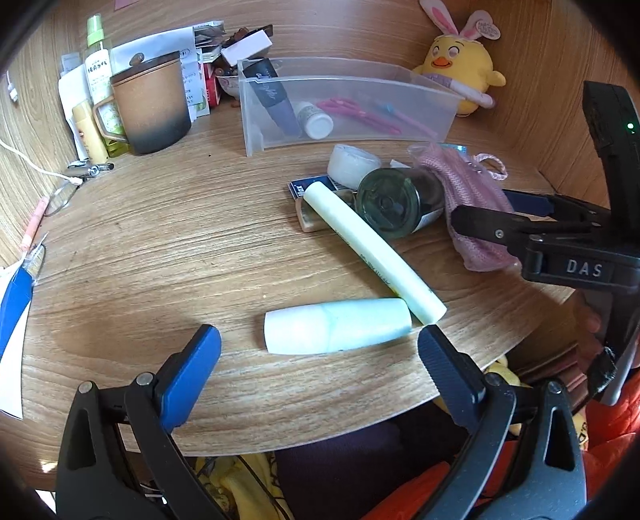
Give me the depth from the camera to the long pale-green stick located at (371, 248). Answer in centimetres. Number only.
13.0
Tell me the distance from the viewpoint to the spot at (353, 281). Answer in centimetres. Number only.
14.0
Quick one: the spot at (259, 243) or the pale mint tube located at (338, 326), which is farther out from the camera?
spot at (259, 243)
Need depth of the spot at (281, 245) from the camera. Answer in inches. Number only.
6.0
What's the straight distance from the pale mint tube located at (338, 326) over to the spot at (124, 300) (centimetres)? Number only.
13.5
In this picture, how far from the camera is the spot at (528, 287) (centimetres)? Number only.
14.3
